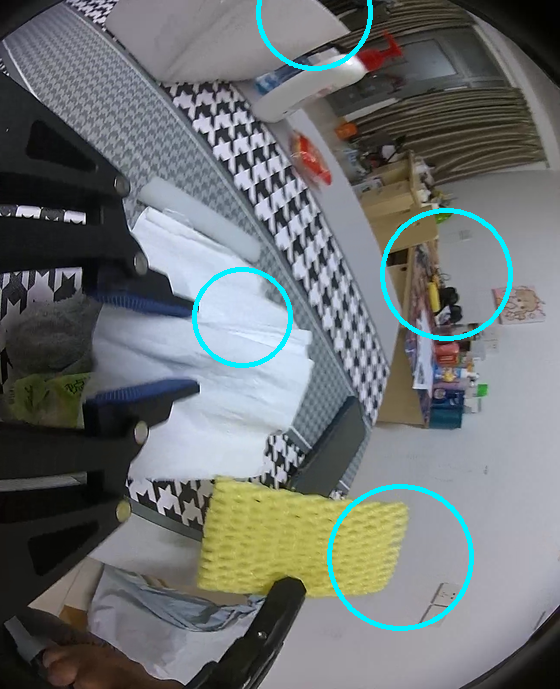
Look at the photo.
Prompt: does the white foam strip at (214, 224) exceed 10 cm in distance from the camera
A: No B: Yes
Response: B

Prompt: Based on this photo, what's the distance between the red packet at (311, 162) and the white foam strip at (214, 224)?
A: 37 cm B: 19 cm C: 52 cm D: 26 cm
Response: B

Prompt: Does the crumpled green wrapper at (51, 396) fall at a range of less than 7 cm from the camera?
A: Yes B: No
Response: B

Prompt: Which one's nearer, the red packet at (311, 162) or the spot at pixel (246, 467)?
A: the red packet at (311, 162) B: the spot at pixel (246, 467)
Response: B

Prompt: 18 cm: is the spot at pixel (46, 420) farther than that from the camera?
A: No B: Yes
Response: A

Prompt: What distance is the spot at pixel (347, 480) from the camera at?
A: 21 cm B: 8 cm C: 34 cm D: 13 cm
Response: C

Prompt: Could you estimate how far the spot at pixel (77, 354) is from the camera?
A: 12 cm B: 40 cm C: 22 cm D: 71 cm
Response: A

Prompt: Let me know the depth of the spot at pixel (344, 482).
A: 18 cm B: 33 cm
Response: B

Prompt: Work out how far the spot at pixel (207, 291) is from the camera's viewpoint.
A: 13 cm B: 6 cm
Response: A

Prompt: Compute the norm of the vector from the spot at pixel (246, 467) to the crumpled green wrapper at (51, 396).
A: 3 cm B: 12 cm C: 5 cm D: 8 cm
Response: B

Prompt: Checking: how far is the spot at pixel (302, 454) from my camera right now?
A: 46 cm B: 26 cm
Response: B

